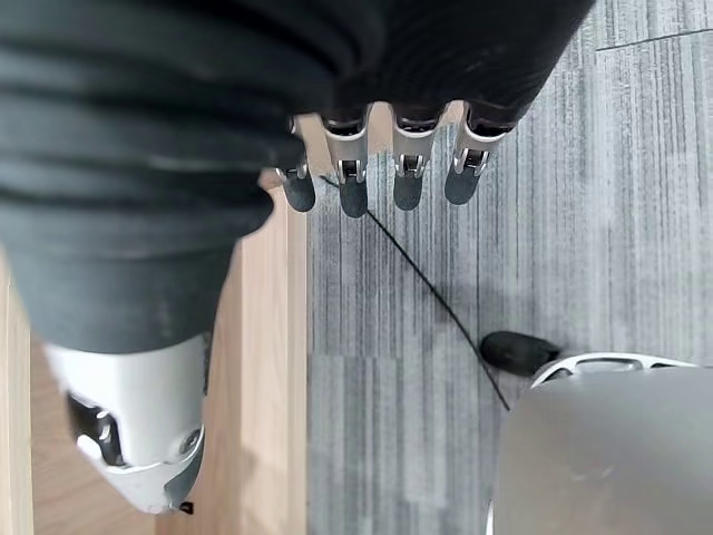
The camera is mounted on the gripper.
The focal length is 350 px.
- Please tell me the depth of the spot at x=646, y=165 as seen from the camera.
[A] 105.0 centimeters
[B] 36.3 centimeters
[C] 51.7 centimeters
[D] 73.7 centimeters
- [C] 51.7 centimeters
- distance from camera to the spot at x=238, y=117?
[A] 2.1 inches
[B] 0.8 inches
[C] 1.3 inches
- [A] 2.1 inches
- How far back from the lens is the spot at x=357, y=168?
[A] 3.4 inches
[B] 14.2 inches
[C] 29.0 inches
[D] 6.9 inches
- [D] 6.9 inches
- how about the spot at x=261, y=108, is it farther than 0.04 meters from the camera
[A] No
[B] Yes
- [B] Yes
